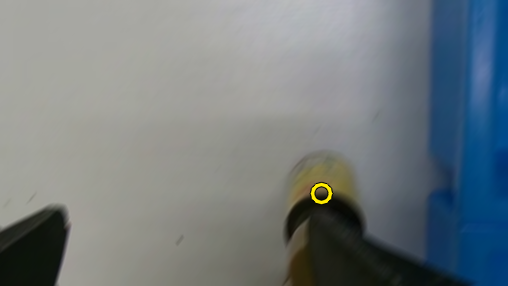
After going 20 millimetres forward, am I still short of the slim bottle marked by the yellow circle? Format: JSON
{"estimate": true}
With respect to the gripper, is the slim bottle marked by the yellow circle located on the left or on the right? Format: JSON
{"estimate": "right"}
